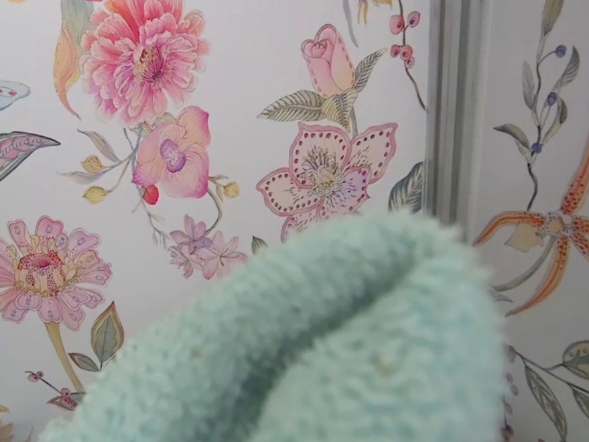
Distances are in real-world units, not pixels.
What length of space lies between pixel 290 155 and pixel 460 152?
7.51 inches

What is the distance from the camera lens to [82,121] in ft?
1.424

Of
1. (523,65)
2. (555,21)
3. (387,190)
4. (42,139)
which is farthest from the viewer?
(387,190)

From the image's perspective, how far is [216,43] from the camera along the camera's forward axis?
1.515ft

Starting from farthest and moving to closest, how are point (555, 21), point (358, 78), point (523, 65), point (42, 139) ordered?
point (358, 78), point (523, 65), point (555, 21), point (42, 139)

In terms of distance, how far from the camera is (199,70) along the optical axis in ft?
1.522

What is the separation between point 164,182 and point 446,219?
13.65 inches

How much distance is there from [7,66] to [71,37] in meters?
0.068

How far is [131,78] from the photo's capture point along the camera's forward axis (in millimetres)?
440

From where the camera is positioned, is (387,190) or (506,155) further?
(387,190)

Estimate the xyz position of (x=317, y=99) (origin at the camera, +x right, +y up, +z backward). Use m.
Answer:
(0.018, 0.124, -0.524)

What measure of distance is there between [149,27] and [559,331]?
0.499 meters

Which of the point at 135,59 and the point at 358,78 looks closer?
the point at 135,59

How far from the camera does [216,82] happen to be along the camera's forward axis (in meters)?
0.475

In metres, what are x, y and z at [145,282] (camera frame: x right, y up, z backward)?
(-0.184, -0.069, -0.524)

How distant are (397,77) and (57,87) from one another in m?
0.367

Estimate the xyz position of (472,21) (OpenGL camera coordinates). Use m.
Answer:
(0.168, 0.185, -0.520)

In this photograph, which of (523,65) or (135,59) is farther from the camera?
(523,65)

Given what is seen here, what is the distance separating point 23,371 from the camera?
498 mm

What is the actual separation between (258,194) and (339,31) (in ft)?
0.591

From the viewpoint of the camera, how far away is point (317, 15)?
49.1 centimetres

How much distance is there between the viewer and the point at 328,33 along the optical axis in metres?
0.502

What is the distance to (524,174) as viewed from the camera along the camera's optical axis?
521mm
